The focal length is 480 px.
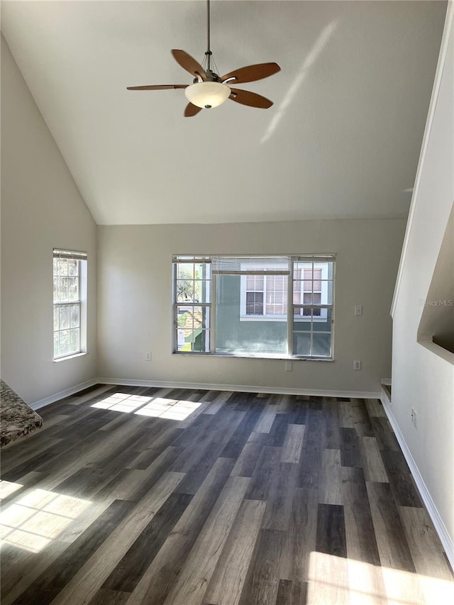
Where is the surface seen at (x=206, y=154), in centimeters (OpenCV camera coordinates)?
(-22, -162, 523)

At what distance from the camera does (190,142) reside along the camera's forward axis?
5109mm

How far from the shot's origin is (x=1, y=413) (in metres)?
1.63

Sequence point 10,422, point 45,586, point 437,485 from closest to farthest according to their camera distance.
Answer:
point 10,422, point 45,586, point 437,485

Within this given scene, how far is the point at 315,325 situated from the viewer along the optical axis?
6.13 m

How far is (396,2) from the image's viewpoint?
356 cm

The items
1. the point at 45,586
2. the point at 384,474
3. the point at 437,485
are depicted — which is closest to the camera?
the point at 45,586

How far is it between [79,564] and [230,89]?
9.73 ft

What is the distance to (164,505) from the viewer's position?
3.12m

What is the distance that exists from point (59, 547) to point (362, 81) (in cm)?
421

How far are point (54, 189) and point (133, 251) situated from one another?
138cm

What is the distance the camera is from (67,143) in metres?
5.43

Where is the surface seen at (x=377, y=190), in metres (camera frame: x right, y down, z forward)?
(1.70, -1.27, 5.41)

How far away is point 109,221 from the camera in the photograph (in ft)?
21.2

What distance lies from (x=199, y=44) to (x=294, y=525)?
3819mm

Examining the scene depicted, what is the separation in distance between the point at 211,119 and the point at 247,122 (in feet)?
1.22

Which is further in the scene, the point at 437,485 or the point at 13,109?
the point at 13,109

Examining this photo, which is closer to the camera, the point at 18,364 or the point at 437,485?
the point at 437,485

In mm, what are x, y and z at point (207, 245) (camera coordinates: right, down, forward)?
(-259, -752, 6332)

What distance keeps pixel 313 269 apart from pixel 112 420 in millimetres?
3054

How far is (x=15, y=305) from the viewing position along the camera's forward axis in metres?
4.84

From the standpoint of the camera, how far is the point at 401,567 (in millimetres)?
2465

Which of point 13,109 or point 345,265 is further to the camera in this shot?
point 345,265
